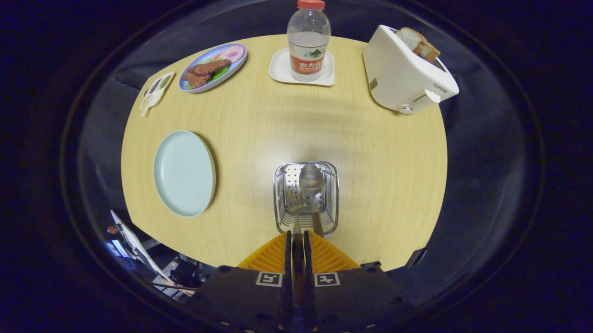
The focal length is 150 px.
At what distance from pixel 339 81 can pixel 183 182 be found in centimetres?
44.4

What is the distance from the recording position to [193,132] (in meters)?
0.266

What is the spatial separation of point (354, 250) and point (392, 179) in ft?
0.665

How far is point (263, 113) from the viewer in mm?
270

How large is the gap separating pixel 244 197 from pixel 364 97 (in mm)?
350

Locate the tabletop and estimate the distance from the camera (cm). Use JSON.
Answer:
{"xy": [259, 125], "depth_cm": 27.0}

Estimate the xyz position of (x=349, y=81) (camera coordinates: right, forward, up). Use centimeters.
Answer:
(10.9, 26.6, 23.2)

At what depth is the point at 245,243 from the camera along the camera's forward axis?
273mm

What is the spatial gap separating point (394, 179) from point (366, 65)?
12.19 inches

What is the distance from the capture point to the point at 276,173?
268mm

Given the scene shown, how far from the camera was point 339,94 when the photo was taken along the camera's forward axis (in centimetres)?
26.9

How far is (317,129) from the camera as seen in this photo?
0.893 feet

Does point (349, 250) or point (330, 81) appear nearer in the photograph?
point (330, 81)

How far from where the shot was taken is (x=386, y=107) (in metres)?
0.245

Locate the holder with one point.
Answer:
(305, 198)

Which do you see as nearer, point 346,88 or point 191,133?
point 191,133

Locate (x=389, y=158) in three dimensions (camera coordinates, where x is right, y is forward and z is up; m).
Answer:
(0.186, 0.274, 0.029)

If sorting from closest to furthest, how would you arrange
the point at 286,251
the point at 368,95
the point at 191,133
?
the point at 286,251
the point at 191,133
the point at 368,95

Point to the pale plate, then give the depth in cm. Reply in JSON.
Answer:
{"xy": [184, 173], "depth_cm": 26.5}

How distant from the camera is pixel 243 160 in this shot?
0.272 metres
